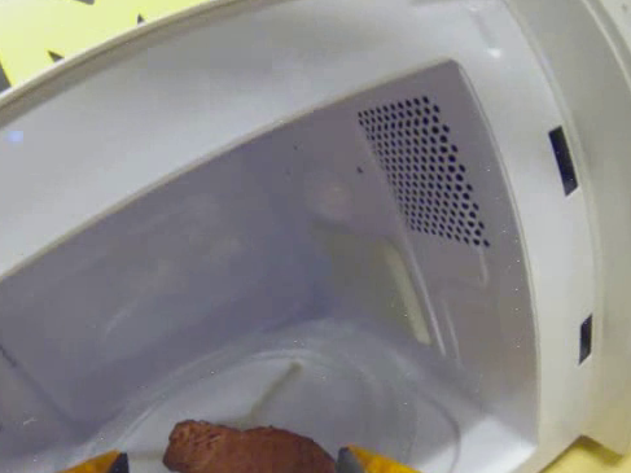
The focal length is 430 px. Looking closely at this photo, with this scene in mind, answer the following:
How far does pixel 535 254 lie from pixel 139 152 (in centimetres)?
11.9

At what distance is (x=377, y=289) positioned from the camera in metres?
0.248

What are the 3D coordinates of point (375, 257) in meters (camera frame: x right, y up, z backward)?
(0.033, -0.012, -0.228)

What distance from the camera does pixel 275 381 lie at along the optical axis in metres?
0.300

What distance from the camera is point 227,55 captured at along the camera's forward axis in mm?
77

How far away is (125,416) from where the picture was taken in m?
0.299

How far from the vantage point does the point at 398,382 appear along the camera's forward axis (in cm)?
25.1

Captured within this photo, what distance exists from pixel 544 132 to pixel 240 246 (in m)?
0.291

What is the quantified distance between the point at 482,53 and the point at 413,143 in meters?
0.051

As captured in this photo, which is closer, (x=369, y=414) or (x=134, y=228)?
(x=369, y=414)

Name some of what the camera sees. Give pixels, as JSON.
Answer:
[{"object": "glass turntable", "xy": [315, 392]}]

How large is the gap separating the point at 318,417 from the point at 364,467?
0.140 meters

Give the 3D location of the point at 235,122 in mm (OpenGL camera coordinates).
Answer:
(-15, 27, -81)

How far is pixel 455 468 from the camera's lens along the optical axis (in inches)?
6.83

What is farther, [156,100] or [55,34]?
[55,34]

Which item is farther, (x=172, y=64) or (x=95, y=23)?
(x=95, y=23)

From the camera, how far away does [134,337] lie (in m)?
0.330

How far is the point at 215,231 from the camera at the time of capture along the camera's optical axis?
0.355 metres
